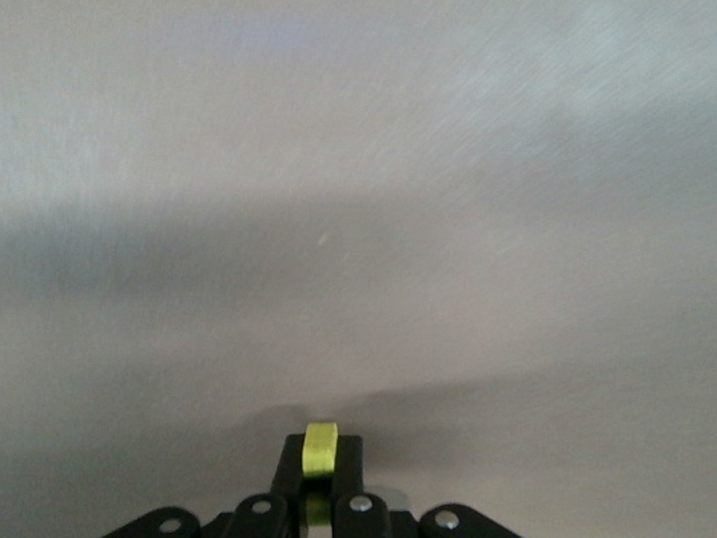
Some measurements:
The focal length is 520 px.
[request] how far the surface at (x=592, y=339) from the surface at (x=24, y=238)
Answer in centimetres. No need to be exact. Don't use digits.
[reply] nineteen centimetres
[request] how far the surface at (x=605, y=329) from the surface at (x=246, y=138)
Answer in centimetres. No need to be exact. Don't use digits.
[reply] thirteen centimetres
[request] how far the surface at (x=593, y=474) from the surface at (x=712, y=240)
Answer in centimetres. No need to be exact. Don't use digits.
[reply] nine centimetres
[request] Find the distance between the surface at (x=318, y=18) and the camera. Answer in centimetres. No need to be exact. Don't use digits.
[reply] fifteen centimetres
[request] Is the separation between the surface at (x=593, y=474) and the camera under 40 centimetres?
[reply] yes
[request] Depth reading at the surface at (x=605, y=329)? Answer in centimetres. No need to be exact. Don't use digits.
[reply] seventeen centimetres
